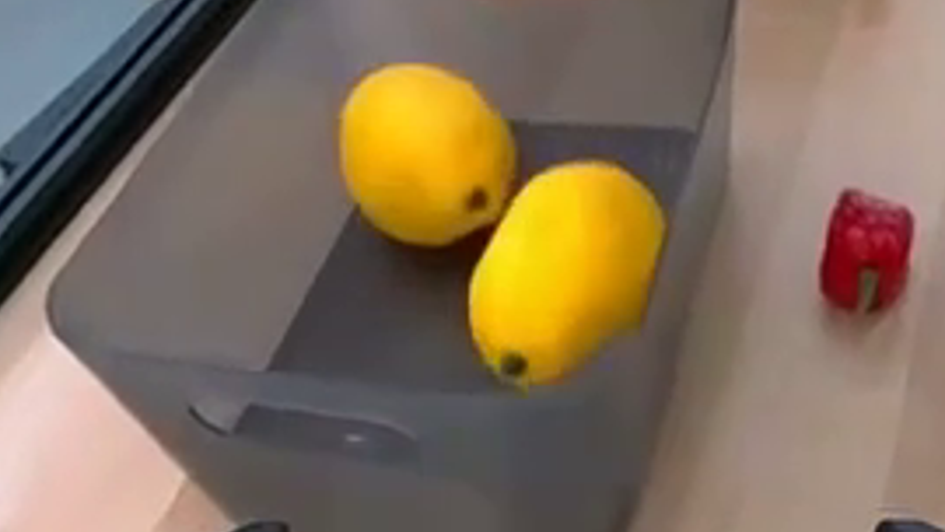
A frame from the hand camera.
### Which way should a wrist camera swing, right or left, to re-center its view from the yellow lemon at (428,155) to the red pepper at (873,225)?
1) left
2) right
2) right

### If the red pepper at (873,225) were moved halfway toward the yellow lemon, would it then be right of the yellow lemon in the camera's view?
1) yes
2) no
1) yes

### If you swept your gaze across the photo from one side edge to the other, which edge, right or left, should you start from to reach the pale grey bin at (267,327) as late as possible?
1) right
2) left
1) right

